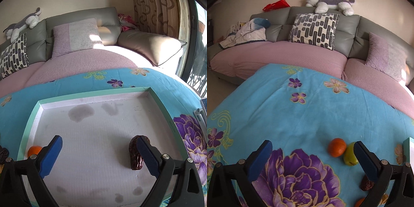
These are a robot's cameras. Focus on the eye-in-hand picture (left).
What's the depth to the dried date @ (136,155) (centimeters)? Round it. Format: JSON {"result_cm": 12}
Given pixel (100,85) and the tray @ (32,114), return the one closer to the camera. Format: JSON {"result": "tray @ (32,114)"}
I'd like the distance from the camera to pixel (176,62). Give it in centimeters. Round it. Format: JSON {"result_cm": 44}
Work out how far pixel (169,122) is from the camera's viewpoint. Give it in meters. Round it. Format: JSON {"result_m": 0.16}
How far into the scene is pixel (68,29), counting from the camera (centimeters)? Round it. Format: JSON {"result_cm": 59}
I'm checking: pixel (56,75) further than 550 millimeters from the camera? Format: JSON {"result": false}
